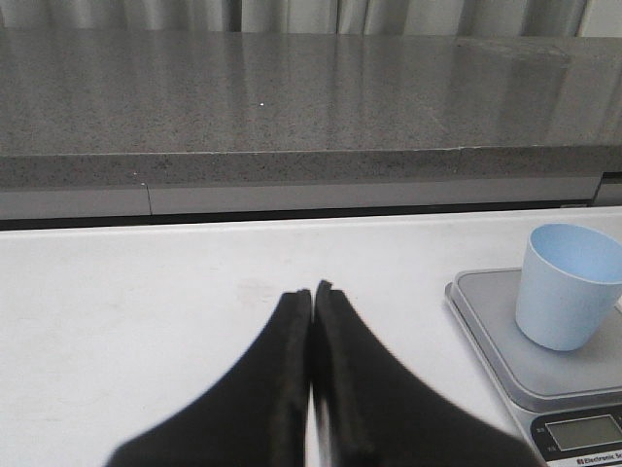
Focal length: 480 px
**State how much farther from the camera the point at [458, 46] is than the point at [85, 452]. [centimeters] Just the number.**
68.4

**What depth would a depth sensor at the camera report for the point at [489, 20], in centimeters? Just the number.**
116.5

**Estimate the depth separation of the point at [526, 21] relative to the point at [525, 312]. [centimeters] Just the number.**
77.0

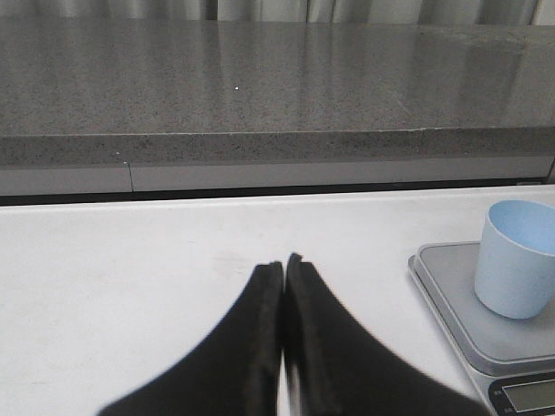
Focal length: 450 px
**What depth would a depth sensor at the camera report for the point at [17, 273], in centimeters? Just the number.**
46.8

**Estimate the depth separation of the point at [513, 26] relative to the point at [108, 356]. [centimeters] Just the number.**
70.8

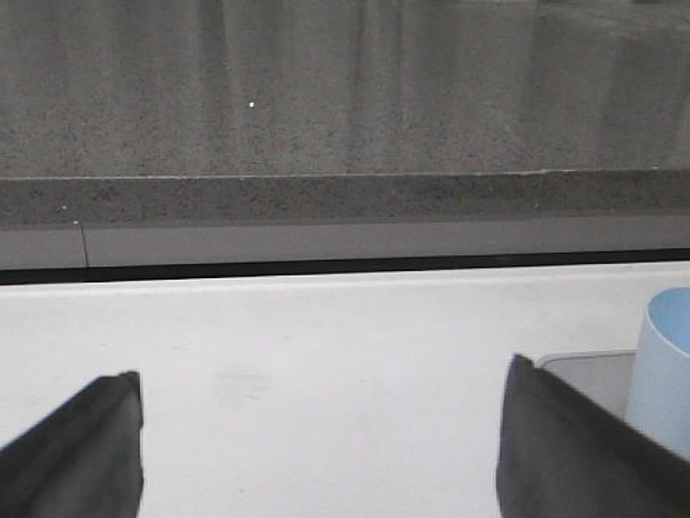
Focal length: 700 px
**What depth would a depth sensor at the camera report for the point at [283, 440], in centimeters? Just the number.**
44.1

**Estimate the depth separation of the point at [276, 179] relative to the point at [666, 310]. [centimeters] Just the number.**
15.4

